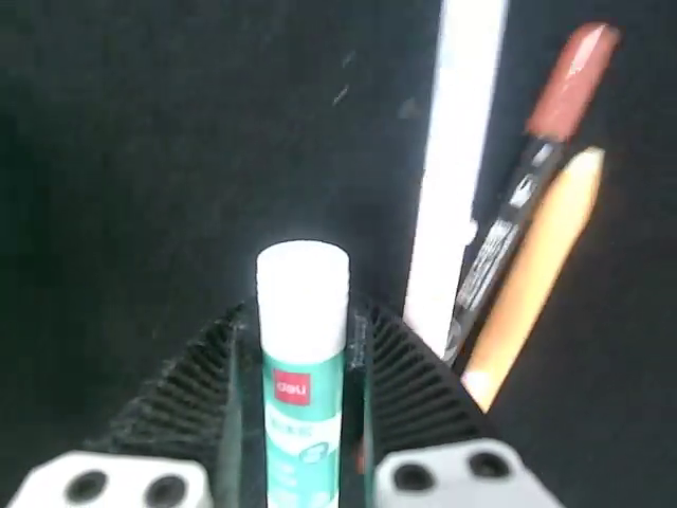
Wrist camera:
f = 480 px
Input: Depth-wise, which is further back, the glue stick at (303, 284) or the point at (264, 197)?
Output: the point at (264, 197)
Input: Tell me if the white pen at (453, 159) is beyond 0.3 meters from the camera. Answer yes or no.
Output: no
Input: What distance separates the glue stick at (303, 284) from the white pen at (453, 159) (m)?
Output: 0.047 meters
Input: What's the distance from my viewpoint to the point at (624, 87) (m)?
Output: 0.120 meters
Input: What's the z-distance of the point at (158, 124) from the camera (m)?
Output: 0.123 meters
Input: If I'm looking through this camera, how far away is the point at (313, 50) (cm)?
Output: 11.7 centimeters
